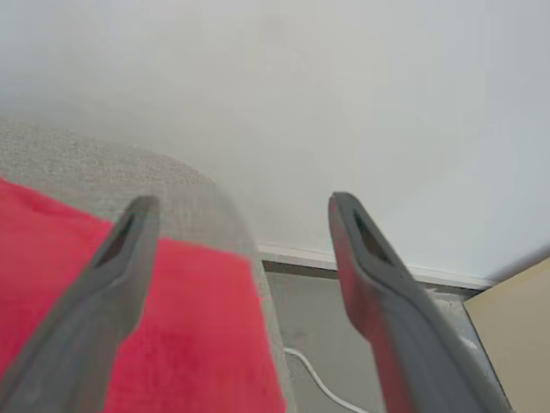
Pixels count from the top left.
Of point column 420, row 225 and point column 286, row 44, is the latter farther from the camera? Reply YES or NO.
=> NO
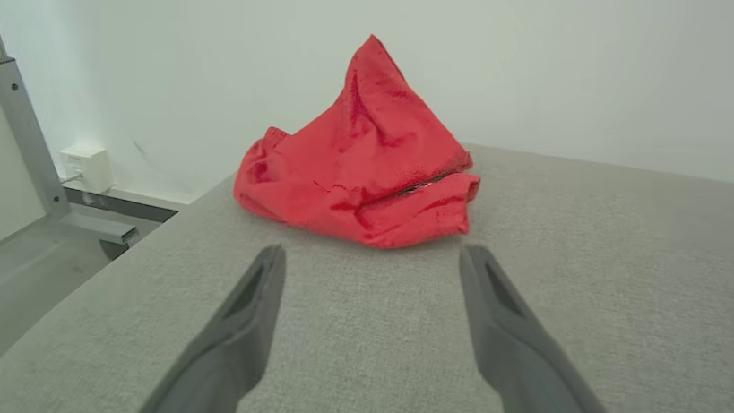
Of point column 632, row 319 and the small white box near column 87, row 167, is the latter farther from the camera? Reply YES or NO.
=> YES
